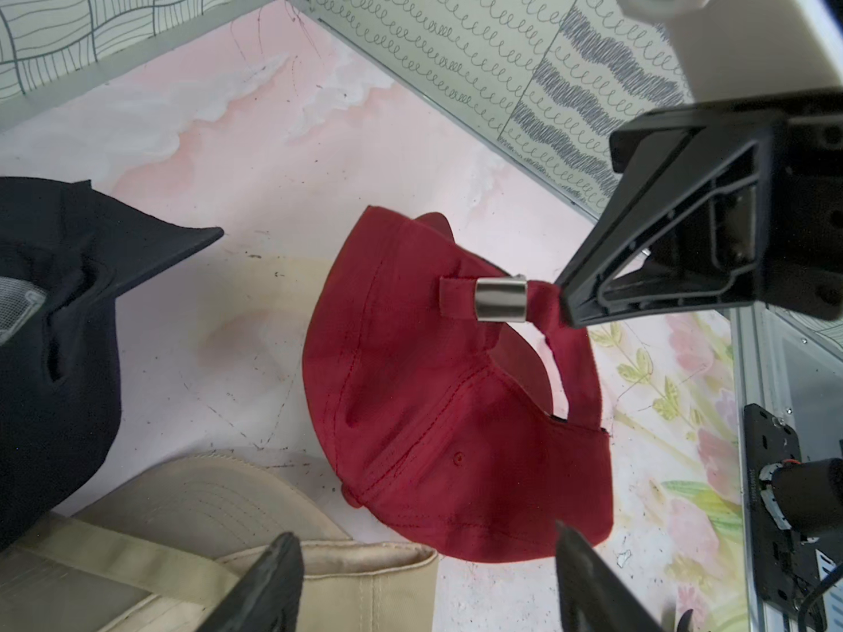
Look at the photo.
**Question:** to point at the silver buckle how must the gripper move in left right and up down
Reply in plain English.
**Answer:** Just 2.8 cm right and 3.3 cm up.

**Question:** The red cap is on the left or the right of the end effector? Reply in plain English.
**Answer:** Right, as far as I can tell.

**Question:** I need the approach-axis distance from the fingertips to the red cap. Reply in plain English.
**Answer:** 10.8 cm.

